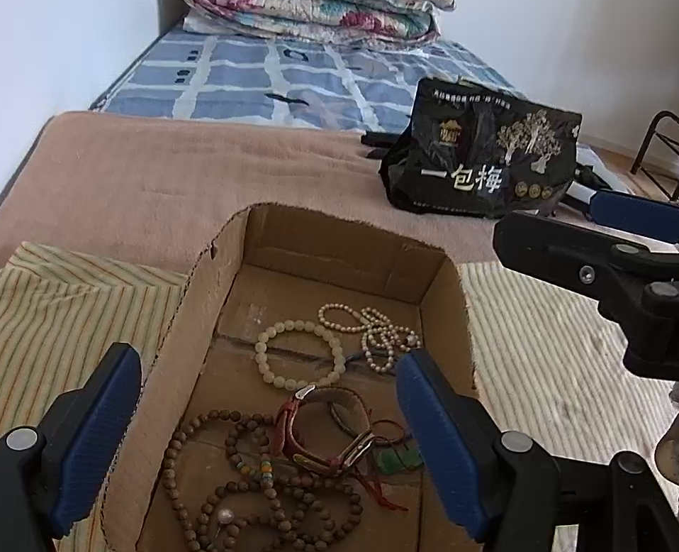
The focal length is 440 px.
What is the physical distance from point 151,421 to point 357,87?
0.761 metres

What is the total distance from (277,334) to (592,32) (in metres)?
2.072

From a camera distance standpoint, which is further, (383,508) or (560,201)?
(560,201)

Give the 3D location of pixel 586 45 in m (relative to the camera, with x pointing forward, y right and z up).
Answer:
(1.574, 1.191, 0.995)

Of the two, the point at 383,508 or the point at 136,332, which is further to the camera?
the point at 136,332

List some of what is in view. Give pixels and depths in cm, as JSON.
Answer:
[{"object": "cardboard box", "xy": [164, 360], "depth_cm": 21.3}, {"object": "striped cloth", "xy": [30, 317], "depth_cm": 26.1}]

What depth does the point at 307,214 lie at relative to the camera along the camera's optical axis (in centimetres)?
32.3

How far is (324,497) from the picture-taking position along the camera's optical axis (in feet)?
0.749

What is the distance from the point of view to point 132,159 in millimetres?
439

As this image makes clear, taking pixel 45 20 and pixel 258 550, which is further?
pixel 45 20

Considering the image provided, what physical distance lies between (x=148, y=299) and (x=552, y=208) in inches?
18.97

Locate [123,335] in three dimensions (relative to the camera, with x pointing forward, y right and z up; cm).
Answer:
(27.4, -14.7, -4.3)

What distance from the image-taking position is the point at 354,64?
92.4 cm

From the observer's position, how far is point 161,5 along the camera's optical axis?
2.935 feet

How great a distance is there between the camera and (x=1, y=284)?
0.268 metres

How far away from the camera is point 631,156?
1992mm

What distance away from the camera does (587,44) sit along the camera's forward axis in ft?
5.146

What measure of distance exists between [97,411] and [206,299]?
199mm
